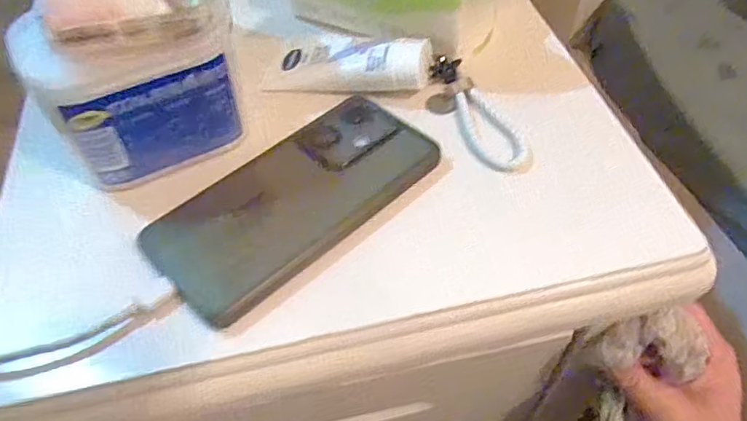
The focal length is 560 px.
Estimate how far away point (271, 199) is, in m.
0.309
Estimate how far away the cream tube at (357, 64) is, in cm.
38.4
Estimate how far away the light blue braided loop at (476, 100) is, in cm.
35.7
